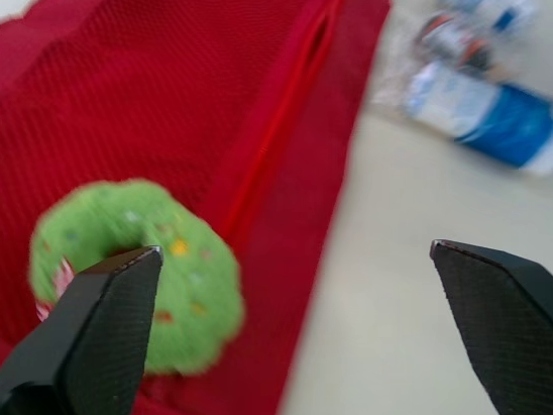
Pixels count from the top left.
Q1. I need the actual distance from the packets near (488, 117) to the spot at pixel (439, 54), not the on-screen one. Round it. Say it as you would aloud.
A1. six centimetres

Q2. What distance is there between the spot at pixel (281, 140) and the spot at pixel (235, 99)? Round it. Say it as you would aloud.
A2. three centimetres

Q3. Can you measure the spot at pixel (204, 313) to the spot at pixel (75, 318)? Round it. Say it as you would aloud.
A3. six centimetres

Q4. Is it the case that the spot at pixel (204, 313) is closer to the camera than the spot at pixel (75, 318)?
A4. no

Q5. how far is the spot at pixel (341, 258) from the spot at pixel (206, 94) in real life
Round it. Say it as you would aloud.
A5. ten centimetres

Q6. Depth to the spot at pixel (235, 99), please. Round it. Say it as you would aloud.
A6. twenty centimetres

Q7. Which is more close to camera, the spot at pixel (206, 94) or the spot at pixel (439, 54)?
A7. the spot at pixel (206, 94)

